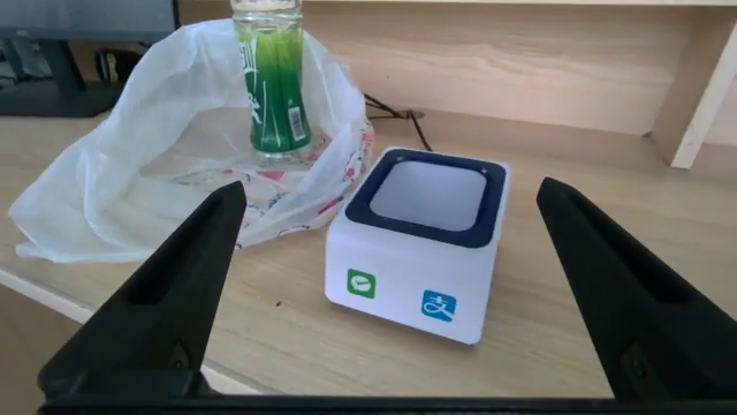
Which side of the scanner at (420, 259), right or left in the camera view, faces away from the green bottle at (274, 98)? Format: JSON Answer: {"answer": "right"}
If the robot collected items in top-down order as shown in the photo, which of the green bottle at (274, 98) or the scanner at (420, 259) would be collected earlier? Format: JSON Answer: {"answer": "the green bottle"}
Trimming one side off the image so that the bag at (104, 197) is cut out, which side goes, the left or right? Format: JSON Answer: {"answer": "left"}
If a hook dragged the bag at (104, 197) horizontally until it lined up with the picture's centre, would it move left or right? Format: JSON Answer: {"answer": "right"}
Pulled directly away from the camera, would the scanner at (420, 259) lead the way ahead of the green bottle at (274, 98)? Format: JSON Answer: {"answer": "no"}
If you ran a tape measure from the lens to each object, which of the green bottle at (274, 98) or the scanner at (420, 259) would give the larger reading? Format: JSON Answer: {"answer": "the green bottle"}
